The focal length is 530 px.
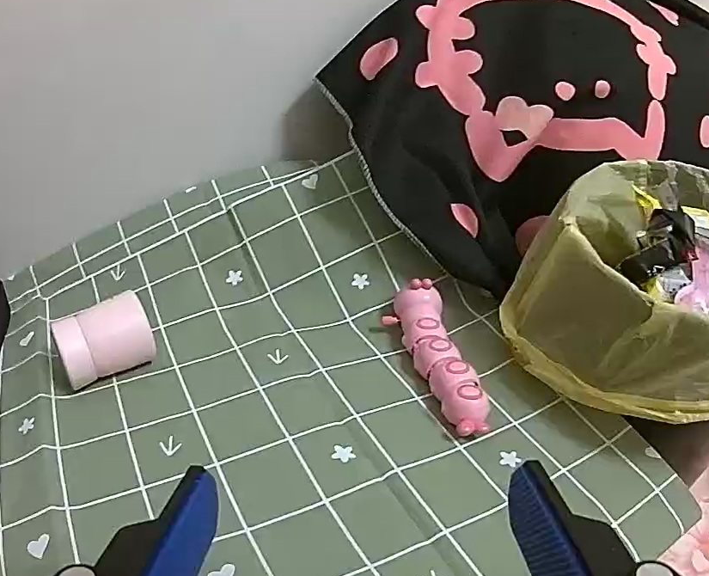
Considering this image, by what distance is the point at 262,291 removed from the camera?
43.2 cm

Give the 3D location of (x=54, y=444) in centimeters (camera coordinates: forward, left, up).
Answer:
(28.5, 19.2, -9.4)

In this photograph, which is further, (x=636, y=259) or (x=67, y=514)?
(x=636, y=259)

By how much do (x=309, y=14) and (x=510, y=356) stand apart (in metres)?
0.342

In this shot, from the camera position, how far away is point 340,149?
517 mm

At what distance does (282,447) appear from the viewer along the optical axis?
0.304 meters

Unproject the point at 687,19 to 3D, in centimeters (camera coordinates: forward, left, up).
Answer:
(57.3, -46.6, 40.1)

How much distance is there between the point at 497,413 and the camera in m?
0.344

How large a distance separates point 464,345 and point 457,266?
0.063m

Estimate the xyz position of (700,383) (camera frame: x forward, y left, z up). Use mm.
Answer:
(265, -209, -52)

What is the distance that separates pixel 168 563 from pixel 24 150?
0.420m

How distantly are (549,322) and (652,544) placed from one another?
16.9cm

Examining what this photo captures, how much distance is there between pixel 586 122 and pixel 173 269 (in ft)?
1.319

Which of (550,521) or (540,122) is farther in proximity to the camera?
(540,122)

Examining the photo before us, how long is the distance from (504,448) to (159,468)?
21.4 cm

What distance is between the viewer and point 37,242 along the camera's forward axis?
418mm

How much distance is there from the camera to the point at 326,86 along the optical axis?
0.438 m

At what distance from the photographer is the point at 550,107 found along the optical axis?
440 mm

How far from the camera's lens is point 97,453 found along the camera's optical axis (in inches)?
11.23

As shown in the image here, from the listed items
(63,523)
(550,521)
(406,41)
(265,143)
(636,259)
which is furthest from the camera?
(265,143)

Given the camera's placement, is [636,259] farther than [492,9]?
No

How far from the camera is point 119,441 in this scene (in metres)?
0.296

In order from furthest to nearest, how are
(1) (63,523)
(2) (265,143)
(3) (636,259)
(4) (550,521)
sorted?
1. (2) (265,143)
2. (3) (636,259)
3. (1) (63,523)
4. (4) (550,521)
